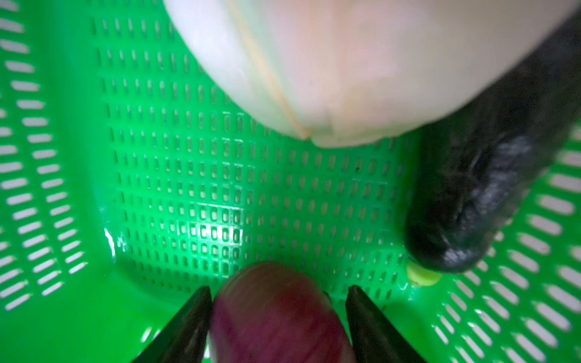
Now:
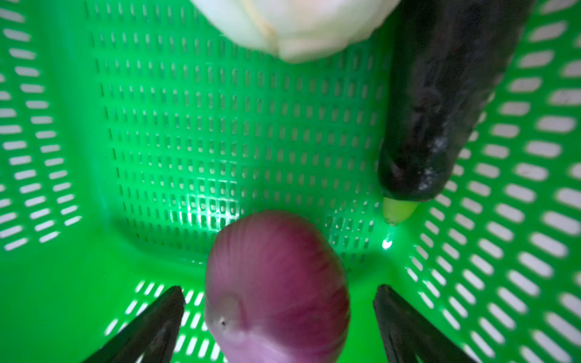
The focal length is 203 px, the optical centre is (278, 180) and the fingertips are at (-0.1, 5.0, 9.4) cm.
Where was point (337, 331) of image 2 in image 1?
out of view
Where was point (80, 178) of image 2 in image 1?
[86, 224]
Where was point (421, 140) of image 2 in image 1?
[454, 219]
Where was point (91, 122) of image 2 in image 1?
[99, 165]
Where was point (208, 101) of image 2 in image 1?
[223, 149]
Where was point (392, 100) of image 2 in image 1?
[423, 176]
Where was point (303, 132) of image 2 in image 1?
[324, 182]
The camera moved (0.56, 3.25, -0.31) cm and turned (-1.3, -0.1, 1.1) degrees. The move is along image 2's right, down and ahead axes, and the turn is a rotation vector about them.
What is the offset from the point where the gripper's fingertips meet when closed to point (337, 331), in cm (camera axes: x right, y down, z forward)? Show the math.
Match in image 1: out of view, so can't triangulate
Depth ≈ 9.0 cm
Right of the camera ≈ 2.6 cm
Down from the camera ≈ 6.3 cm
From the fingertips = (right, down, depth) - fingertips = (2.6, 6.3, 9.0) - (-0.1, 5.0, 9.4) = (2.7, 1.3, -0.4) cm
Between the fingers? maybe
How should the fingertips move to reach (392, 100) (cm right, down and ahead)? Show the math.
Match in image 1: (423, 176)
Lens distortion: small
Without the rotation = (423, 176) rotated by (1.3, 0.1, -1.1) degrees = (424, 169)
Shift in y = 169 - 100 = 69 px
Pixels from centre = 169 - 180 = -11 px
Depth = (focal length · move down - pixels from centre · move ahead) / shift = (203 · 3.25 - (-11) · (-0.31)) / 69 = (659.75 - 3.41) / 69 = 656.34 / 69 = 9.5 cm
Right of the camera ≈ 5.4 cm
Down from the camera ≈ -3.5 cm
From the fingertips = (right, down, depth) - fingertips = (5.4, -3.5, 9.5) - (-0.1, 5.0, 9.4) = (5.5, -8.5, 0.1) cm
Between the fingers? no
